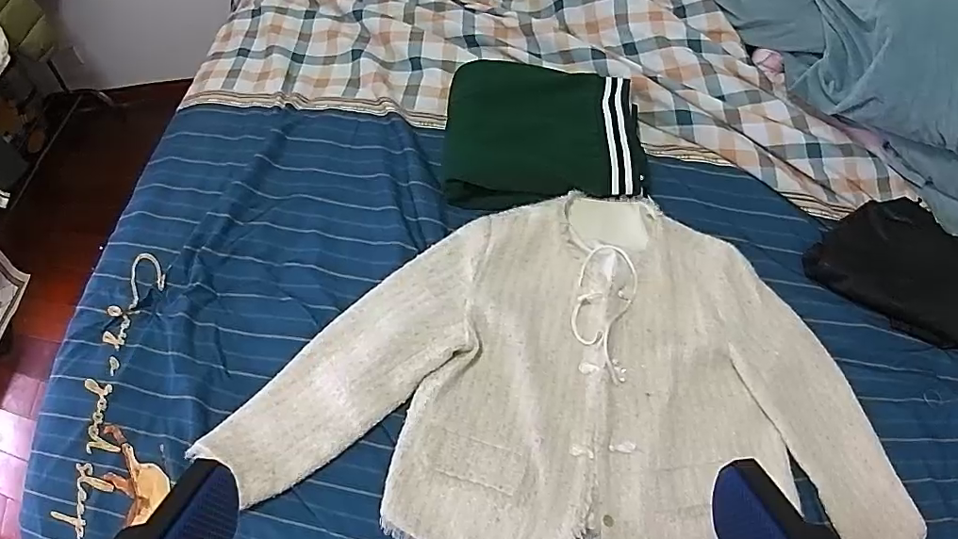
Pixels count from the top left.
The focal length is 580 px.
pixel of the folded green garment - [525, 139]
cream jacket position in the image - [563, 399]
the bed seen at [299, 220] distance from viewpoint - 83.8 cm
